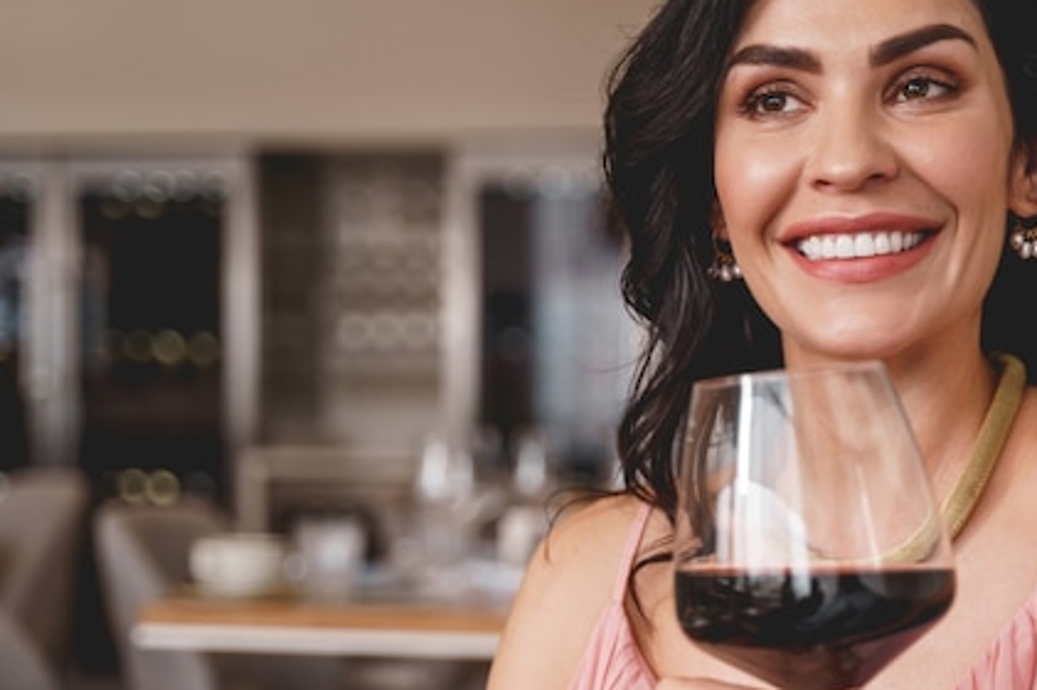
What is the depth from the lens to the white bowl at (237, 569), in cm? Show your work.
Edge pixels: (188, 563), (283, 563)
True size across the view ≈ 16.9 cm
Apparent size = 283 − 188 = 95 px
Focal length ≈ 2020 px
Depth = focal length × true size / apparent size = 2020 × 16.9 / 95 = 359.3 cm
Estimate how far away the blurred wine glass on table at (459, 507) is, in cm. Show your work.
Edge pixels: (451, 435), (445, 599)
True size across the view ≈ 33.2 cm
Apparent size = √((451 − 445)² + (599 − 435)²) = 164 px
Depth = focal length × true size / apparent size = 2020 × 33.2 / 164 = 408.9 cm
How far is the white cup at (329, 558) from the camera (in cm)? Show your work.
Edge pixels: (329, 516), (329, 599)
True size across the view ≈ 15.9 cm
Apparent size = 599 − 516 = 83 px
Depth = focal length × true size / apparent size = 2020 × 15.9 / 83 = 387.0 cm
